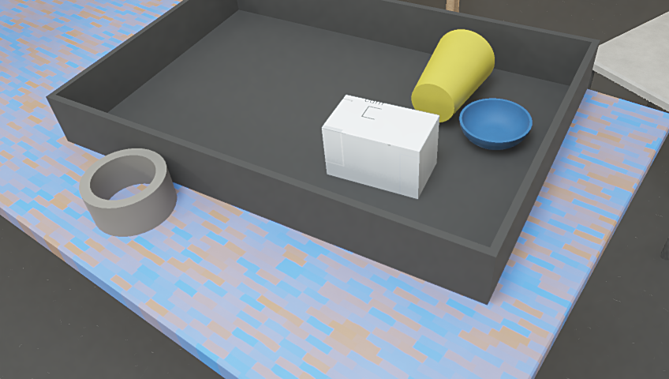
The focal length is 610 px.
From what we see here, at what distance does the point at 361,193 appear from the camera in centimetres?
72.1

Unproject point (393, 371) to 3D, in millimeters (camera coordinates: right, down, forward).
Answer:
(54, 167, 559)

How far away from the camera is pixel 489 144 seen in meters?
0.729

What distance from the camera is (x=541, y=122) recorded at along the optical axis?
0.790 metres

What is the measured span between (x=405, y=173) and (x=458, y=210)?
2.93 inches

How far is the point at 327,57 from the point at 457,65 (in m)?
0.242

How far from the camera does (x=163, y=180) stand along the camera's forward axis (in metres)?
0.698

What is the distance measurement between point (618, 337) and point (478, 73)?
1.052 meters

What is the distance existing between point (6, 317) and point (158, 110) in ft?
3.867

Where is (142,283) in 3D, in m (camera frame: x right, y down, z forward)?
(-0.206, 0.101, 0.653)

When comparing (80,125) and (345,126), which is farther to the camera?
(80,125)

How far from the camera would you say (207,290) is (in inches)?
25.19

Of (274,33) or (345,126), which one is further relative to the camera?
(274,33)

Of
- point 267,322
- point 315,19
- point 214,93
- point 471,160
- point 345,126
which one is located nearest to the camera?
point 267,322

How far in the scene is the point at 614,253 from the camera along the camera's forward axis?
5.645 ft

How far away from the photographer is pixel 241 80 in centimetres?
91.0

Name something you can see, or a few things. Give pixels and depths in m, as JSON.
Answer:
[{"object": "box", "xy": [381, 145], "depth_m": 0.675}, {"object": "cup", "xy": [453, 73], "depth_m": 0.761}, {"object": "bowl", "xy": [495, 123], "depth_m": 0.788}]

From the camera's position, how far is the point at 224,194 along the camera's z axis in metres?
0.720
